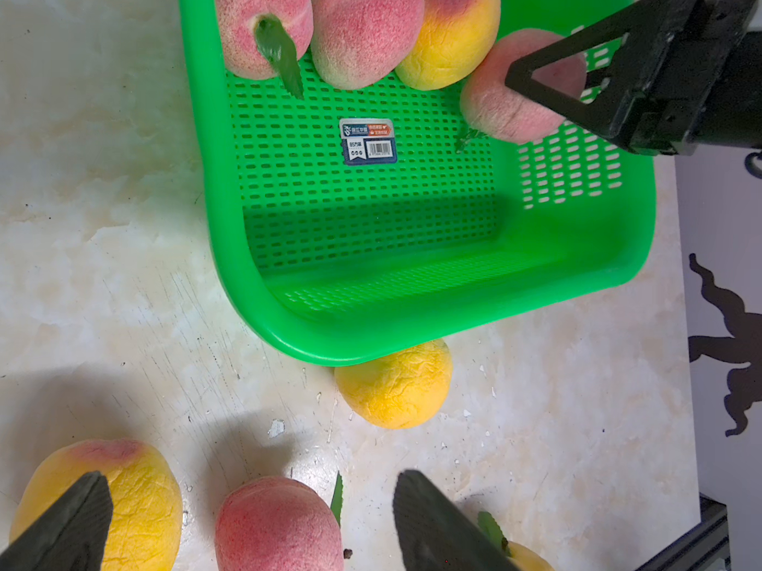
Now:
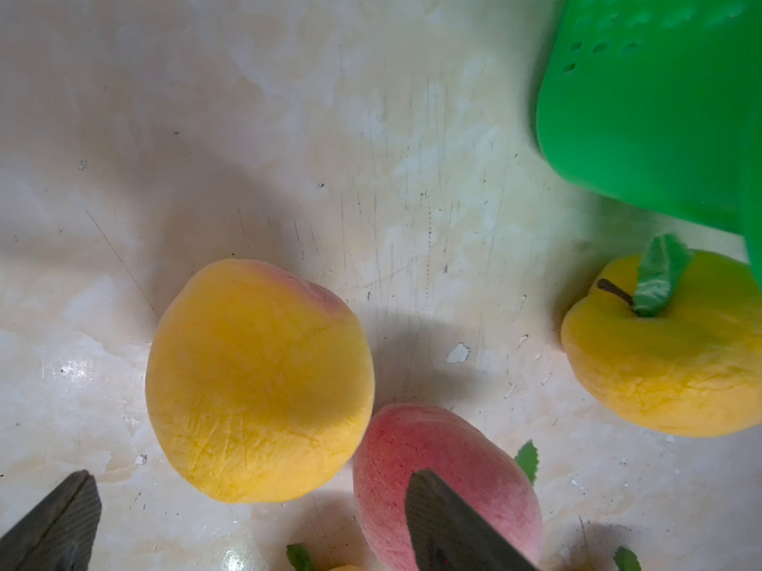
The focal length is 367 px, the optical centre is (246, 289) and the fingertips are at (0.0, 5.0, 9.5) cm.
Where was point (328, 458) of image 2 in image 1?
[143, 565]
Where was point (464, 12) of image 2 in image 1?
[179, 230]
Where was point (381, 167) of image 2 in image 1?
[162, 335]
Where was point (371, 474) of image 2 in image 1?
[221, 556]
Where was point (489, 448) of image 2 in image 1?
[288, 497]
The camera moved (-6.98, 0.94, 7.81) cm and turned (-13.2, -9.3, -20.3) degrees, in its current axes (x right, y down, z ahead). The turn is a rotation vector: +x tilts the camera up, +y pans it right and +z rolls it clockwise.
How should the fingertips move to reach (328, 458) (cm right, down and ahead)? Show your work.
Same point in image 1: (143, 565)
Lens distortion: small
With the camera's turn undone = (143, 565) rotated by (13.2, 9.3, 20.3) degrees = (151, 410)
Parallax in x = 151 - 328 = -177 px
Pixels from centre = 151 - 246 = -95 px
Depth = (focal length × move right - pixels from centre × move ahead) / parallax = (367 × (-6.98) - (-95) × 7.81) / (-177) = (-2561.66 - (-741.95)) / (-177) = -1819.71 / (-177) = 10.3 cm
Right of the camera ≈ 2.3 cm
Down from the camera ≈ 4.5 cm
Offset = (right, down, depth) - fingertips = (2.3, 4.5, 10.3) - (0.0, 5.0, 9.5) = (2.3, -0.5, 0.8) cm
Between the fingers? maybe
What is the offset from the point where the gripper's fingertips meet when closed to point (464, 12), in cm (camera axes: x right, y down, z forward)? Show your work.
Same point in image 1: (179, 230)
Lens distortion: small
With the camera's turn undone = (179, 230) rotated by (13.2, 9.3, 20.3) degrees = (277, 130)
Parallax in x = 277 - 464 = -187 px
Pixels from centre = 277 - 246 = 31 px
Depth = (focal length × move right - pixels from centre × move ahead) / parallax = (367 × (-6.98) - 31 × 7.81) / (-187) = (-2561.66 - 242.11) / (-187) = -2803.77 / (-187) = 15.0 cm
Right of the camera ≈ 9.0 cm
Down from the camera ≈ -10.6 cm
Offset = (right, down, depth) - fingertips = (9.0, -10.6, 15.0) - (0.0, 5.0, 9.5) = (9.0, -15.6, 5.5) cm
Between the fingers? no
